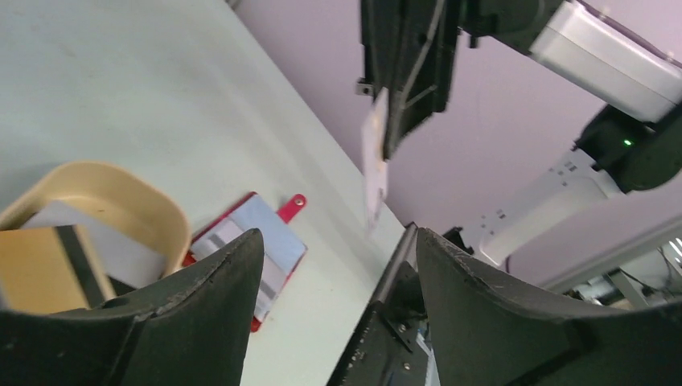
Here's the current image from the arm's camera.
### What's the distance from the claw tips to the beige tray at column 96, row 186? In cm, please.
Measured from the fingertips, the beige tray is 22.4 cm away.

